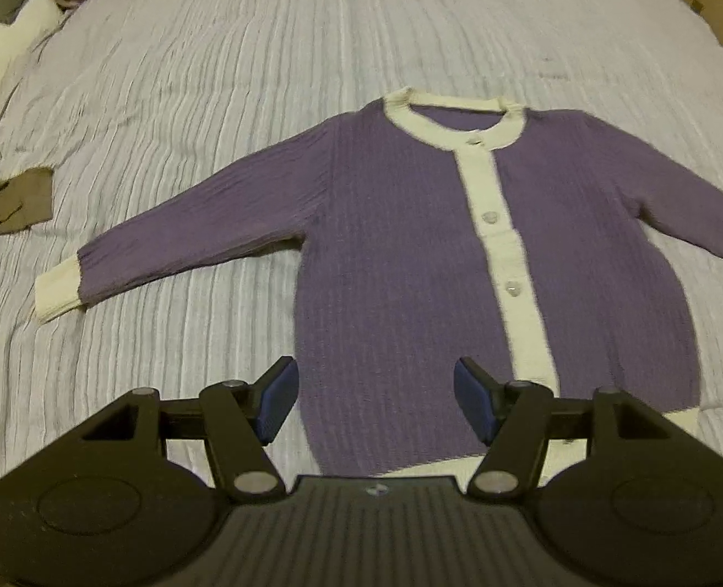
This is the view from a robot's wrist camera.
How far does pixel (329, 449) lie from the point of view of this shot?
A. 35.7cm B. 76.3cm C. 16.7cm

A

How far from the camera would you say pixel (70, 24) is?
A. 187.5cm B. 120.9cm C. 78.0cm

C

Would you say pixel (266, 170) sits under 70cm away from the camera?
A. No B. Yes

B

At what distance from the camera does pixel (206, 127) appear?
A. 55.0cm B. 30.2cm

A

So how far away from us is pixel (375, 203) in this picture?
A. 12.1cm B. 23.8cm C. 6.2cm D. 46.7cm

D

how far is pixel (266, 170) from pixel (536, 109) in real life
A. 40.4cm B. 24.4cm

A

